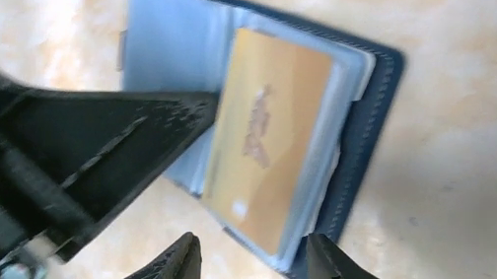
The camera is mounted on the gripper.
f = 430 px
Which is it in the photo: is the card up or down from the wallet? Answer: down
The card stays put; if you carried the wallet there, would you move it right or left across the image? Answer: right
